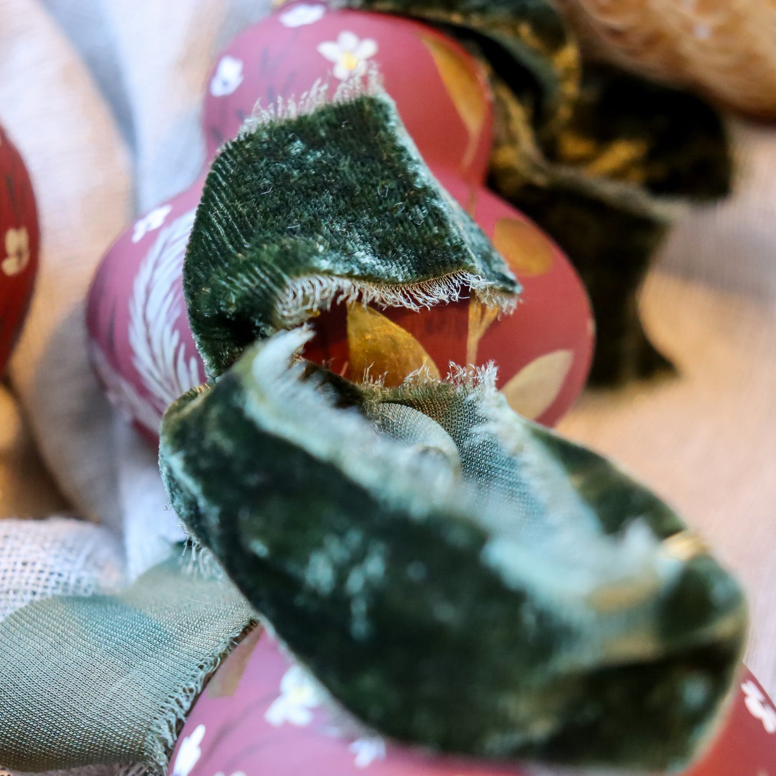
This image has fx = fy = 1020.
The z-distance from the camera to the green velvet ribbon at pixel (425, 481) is 10.4 centimeters.
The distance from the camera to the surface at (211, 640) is 13.4 centimeters.
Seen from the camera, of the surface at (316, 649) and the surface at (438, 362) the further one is the surface at (438, 362).
